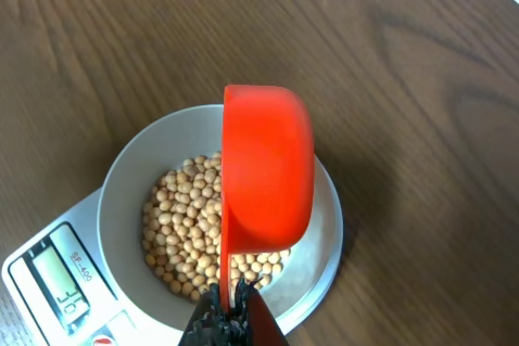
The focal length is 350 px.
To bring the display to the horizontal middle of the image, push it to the right.
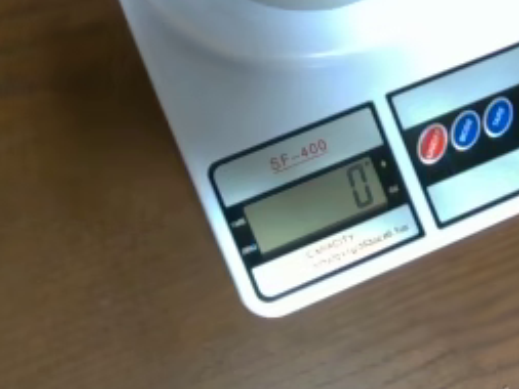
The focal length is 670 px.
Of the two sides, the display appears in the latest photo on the right.
